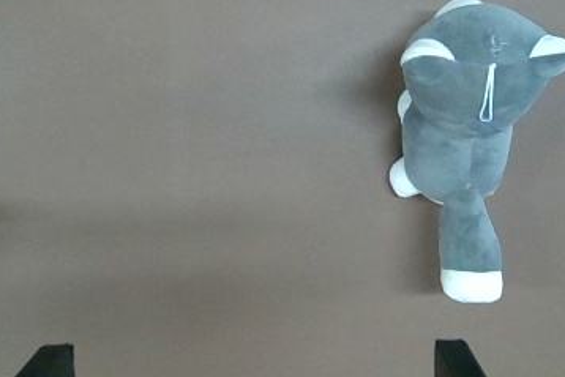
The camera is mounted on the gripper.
Question: For alignment with the toy at (478, 63), how should the TCP move sideways and vertically in the tool frame?
Answer: 15.7 cm to the right, then 7.4 cm up.

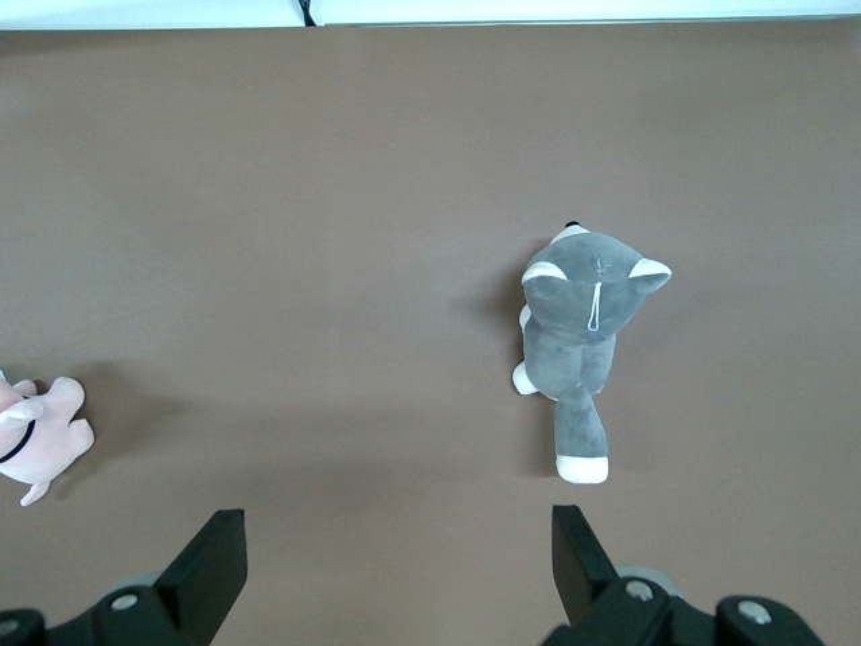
Question: For alignment with the husky plush at (587, 281), how should the TCP move sideways and vertically in the tool frame?
Answer: 15.8 cm to the right, then 6.2 cm up.

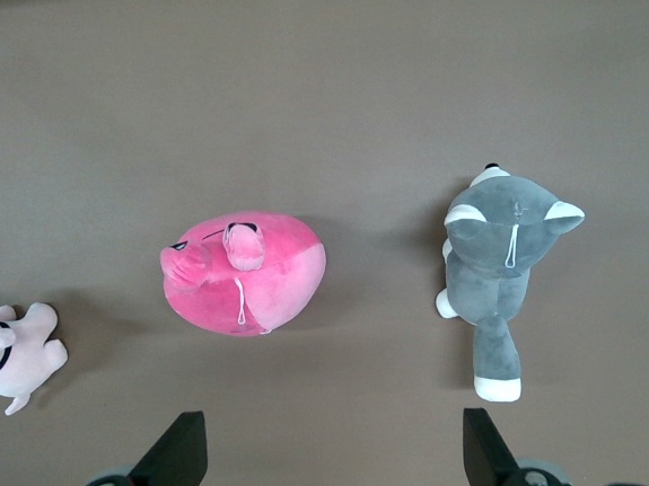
Question: For alignment with the pink toy at (244, 271), how should the TCP move sideways and vertically in the tool frame?
Answer: 10.6 cm to the left, then 1.5 cm up.

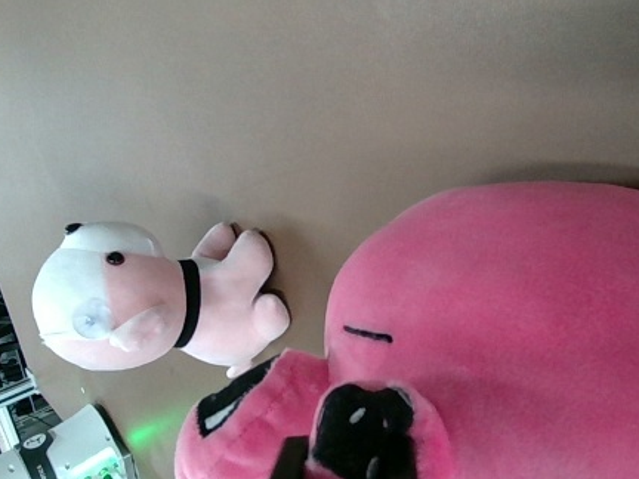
Question: For alignment with the pink toy at (590, 361), how should the TCP move sideways and vertically in the tool frame?
Answer: 7.3 cm to the right, then 2.7 cm up.

